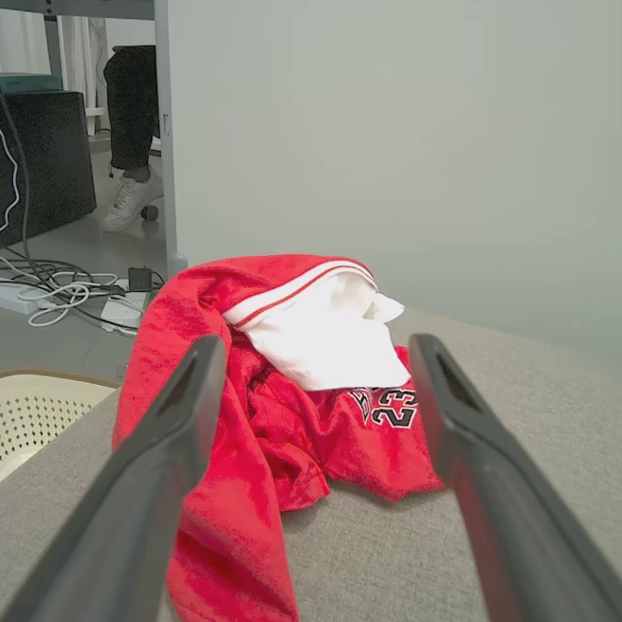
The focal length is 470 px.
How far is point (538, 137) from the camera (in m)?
0.65
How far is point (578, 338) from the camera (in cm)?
73.4
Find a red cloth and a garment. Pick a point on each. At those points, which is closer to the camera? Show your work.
Red cloth: pixel (301, 437), depth: about 27.7 cm
Garment: pixel (132, 86), depth: about 161.8 cm
Compare the depths: 27.7 < 161.8
Closer: red cloth
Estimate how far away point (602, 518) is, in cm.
27.0
